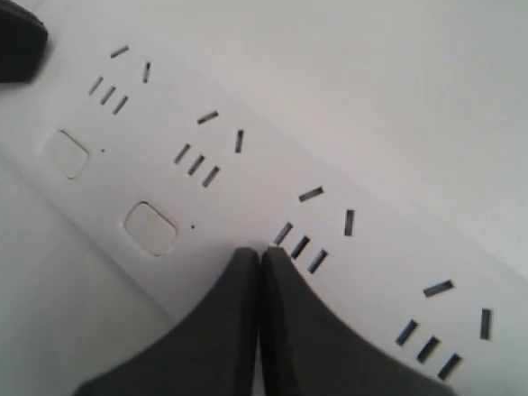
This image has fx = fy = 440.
Operator: Compute the distance along the gripper's forward axis from the finger tips to the strip at (238, 101). (Unit: cm)
(Use "missing" if it's out of view.)
Robot: 3.8 centimetres
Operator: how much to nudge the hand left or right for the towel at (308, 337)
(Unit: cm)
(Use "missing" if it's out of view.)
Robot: missing
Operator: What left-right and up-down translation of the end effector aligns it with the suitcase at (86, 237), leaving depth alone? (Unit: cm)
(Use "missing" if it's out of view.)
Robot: missing
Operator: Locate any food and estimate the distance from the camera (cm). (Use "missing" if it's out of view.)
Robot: missing
